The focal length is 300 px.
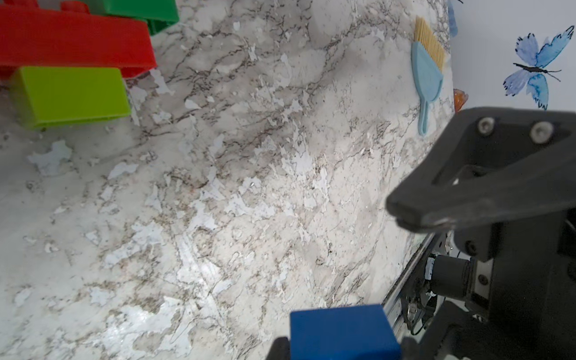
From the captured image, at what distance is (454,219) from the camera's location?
75mm

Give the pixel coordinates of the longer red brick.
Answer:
(37, 39)

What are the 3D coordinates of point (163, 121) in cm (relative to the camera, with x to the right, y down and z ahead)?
(-7.1, -3.2, 18.9)

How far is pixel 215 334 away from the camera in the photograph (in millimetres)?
216

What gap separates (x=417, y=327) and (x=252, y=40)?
46.4 centimetres

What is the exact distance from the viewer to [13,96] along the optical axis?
0.14 meters

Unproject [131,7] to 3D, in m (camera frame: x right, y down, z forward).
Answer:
(-0.067, -0.071, 0.146)

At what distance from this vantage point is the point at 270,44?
240 millimetres

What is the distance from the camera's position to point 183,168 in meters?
0.20

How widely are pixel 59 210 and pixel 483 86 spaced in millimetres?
719

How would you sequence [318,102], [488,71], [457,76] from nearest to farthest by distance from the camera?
[318,102]
[488,71]
[457,76]

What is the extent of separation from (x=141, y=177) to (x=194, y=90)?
0.196 feet

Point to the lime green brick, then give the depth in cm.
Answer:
(69, 94), 13.3 cm

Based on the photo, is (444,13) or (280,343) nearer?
(280,343)

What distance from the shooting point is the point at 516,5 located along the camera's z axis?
50.9 cm

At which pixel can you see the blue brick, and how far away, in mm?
[343,347], 72 mm

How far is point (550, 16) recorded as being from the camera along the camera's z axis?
479mm

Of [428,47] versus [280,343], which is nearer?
[280,343]

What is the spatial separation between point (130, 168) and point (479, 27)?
26.83 inches

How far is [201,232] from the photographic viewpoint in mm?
207
